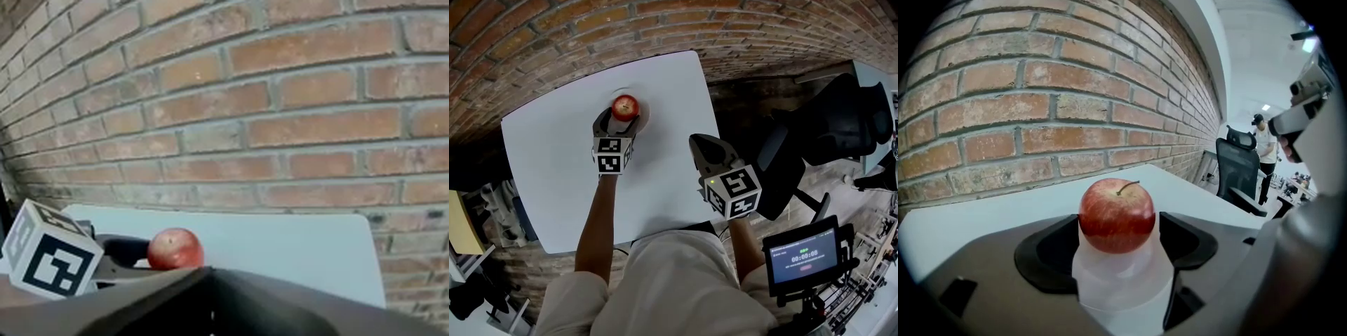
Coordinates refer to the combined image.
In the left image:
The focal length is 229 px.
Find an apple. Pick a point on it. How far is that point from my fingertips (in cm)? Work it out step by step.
Where the fingertips would meet: at (209, 268), depth: about 10.7 cm
Apple: at (174, 250), depth: about 28.6 cm
Ahead = object depth - fingertip depth = 28.6 - 10.7 = 17.9 cm
Right of the fingertips: about -5.8 cm
Down from the fingertips: about 6.5 cm
Distance = sqrt(ahead^2 + right^2 + down^2) = sqrt(17.9^2 + (-5.8)^2 + 6.5^2) = 19.9 cm
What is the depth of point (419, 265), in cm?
35.3
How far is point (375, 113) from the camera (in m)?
0.283
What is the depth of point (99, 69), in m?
0.400
